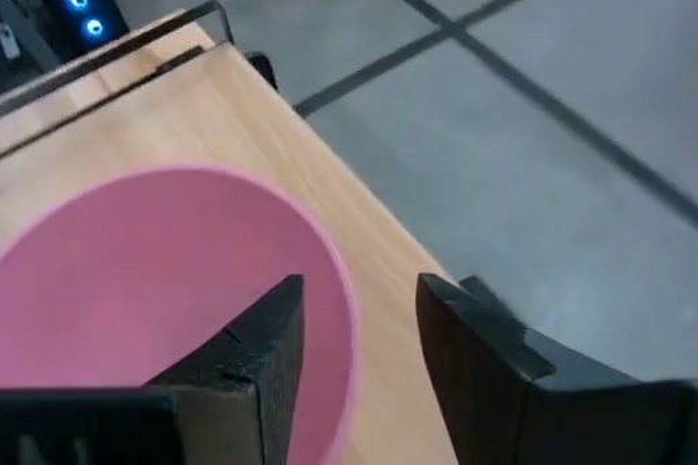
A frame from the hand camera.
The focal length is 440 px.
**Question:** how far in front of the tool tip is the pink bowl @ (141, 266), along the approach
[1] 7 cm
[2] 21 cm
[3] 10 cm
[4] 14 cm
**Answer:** [3] 10 cm

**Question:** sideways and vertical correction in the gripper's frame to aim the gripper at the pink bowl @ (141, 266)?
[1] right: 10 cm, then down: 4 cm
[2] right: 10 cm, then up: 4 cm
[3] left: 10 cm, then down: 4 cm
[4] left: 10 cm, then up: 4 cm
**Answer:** [3] left: 10 cm, then down: 4 cm

